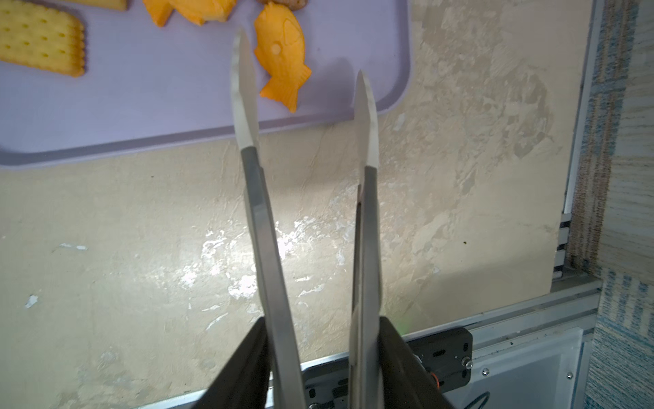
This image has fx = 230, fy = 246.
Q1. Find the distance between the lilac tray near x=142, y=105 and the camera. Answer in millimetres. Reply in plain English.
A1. Roughly 164 mm.

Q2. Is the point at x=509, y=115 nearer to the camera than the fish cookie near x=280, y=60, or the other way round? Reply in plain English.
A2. Looks like the fish cookie near x=280, y=60.

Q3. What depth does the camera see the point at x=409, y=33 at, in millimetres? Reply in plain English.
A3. 182 mm from the camera.

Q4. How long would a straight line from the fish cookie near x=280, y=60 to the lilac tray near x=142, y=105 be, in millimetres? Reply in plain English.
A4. I get 103 mm.

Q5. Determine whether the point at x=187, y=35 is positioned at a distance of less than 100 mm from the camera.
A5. No

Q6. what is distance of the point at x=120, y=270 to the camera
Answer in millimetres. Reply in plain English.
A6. Depth: 182 mm.

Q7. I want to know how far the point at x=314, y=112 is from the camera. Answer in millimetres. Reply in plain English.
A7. Close to 189 mm.

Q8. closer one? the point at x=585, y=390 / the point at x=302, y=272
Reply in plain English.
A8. the point at x=302, y=272

